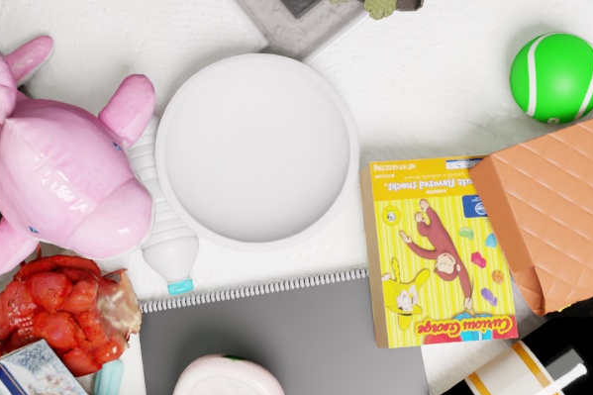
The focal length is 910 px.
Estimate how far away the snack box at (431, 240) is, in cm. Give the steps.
Opposite edges: (426, 158), (443, 343)
Physical span ≈ 13.0 cm
Span in pixels = √((443 − 426)² + (343 − 158)²) = 186 px
Depth = focal length × physical span ÷ span in pixels = 910 × 13.0 ÷ 186 = 63.6 cm
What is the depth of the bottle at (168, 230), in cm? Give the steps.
Opposite edges: (136, 140), (186, 293)
Physical span ≈ 12.3 cm
Span in pixels = √((186 − 136)² + (293 − 140)²) = 161 px
Depth = focal length × physical span ÷ span in pixels = 910 × 12.3 ÷ 161 = 69.5 cm
